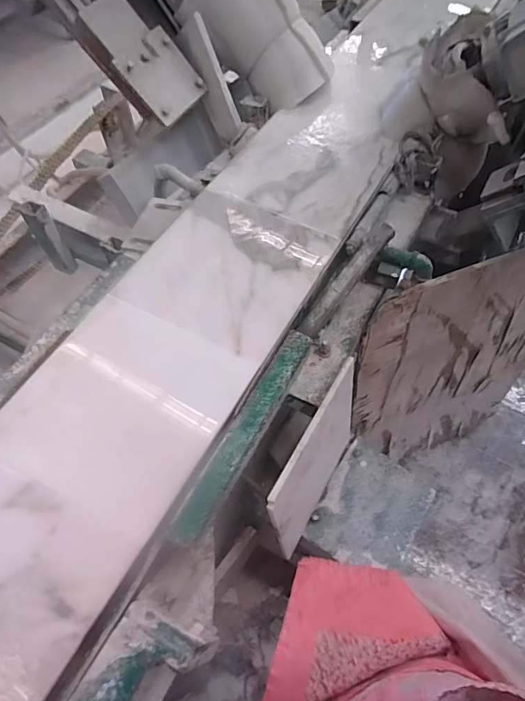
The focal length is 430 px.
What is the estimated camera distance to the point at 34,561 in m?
0.54

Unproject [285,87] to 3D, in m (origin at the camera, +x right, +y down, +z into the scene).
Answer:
(0.055, -0.594, 1.020)

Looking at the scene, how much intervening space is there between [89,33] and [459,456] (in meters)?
1.48

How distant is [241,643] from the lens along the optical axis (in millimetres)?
1113

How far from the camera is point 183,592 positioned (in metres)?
0.65

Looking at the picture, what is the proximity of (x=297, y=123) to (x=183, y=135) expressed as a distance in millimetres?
315

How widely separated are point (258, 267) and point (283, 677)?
2.009 feet

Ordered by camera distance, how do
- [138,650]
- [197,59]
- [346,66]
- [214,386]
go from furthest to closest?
[346,66]
[197,59]
[214,386]
[138,650]

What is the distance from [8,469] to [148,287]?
1.188 feet

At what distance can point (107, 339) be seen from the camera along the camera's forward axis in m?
0.73

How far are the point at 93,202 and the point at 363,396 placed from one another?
1.45 metres

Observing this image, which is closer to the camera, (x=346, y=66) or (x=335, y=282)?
(x=335, y=282)

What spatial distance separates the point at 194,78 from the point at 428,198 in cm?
59.6

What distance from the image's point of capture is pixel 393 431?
47.64 inches

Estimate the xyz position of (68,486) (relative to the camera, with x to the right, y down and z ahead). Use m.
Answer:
(-0.266, 0.188, 0.597)

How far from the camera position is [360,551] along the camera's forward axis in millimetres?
909

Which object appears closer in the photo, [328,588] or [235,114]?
[328,588]

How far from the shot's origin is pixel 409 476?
1.02m

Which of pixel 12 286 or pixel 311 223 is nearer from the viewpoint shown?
pixel 311 223

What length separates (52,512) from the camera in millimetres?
579

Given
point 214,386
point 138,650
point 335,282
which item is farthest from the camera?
point 335,282

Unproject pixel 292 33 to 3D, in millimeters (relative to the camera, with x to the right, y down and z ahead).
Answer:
(69, -702, 1004)

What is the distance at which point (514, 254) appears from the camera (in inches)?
31.37
